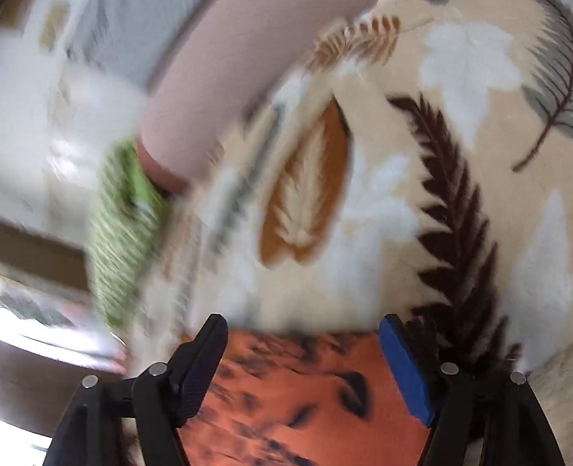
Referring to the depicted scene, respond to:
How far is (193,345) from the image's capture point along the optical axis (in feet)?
0.284

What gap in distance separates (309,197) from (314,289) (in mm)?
83

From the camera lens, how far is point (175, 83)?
421mm

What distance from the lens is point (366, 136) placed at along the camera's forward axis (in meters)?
0.193

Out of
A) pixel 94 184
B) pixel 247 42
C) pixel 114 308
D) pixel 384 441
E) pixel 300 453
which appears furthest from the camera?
pixel 94 184

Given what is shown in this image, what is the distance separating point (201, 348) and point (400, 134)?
0.183 meters

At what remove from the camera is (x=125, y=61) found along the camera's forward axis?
428mm

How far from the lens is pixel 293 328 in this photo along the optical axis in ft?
0.642

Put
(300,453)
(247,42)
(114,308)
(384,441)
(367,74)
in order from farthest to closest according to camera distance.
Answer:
(114,308)
(247,42)
(367,74)
(300,453)
(384,441)

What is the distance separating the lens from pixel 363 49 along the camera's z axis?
0.223m

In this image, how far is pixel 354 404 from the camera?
0.109 m

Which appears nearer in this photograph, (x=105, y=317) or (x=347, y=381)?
(x=347, y=381)

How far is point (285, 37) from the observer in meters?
0.339

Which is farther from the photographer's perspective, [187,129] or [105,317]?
[105,317]

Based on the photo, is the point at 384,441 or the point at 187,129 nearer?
the point at 384,441

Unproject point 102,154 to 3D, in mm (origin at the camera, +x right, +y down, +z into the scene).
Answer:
(-712, -311, 768)

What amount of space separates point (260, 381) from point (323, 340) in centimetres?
6.5

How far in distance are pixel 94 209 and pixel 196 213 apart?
0.401 meters

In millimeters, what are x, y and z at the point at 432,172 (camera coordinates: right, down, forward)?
(91, -39, 140)

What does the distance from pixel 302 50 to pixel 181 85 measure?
241mm

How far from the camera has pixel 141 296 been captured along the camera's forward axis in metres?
0.629

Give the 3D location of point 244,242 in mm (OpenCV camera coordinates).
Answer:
(-48, 11, 289)

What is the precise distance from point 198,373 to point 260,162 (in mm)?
274
